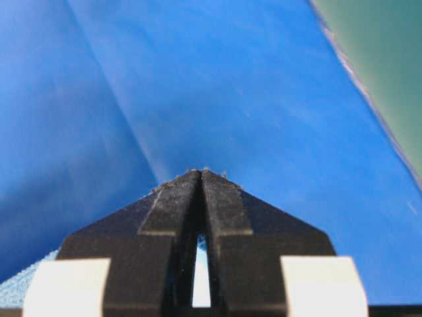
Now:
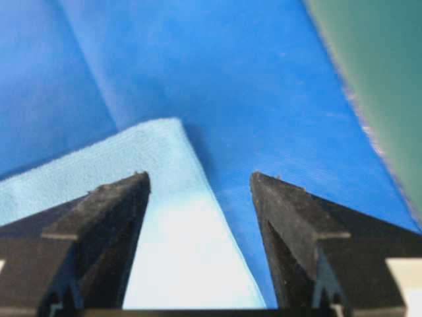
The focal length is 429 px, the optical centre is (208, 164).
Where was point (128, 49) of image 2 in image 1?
out of view
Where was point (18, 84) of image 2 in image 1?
out of view
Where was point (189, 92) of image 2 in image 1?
[150, 34]
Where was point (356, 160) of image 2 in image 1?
[317, 93]
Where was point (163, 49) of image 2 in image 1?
out of view
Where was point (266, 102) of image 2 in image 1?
[226, 40]
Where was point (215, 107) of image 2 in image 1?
[176, 47]
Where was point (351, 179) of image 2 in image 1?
[312, 112]
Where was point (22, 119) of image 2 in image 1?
out of view
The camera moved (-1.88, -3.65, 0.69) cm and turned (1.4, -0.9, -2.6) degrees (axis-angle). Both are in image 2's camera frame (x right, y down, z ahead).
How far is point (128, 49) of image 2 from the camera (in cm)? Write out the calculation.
In image 1: out of view, so can't triangulate
Estimated depth: about 30.2 cm
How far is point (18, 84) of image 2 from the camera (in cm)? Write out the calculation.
In image 1: out of view, so can't triangulate
Estimated depth: about 28.9 cm
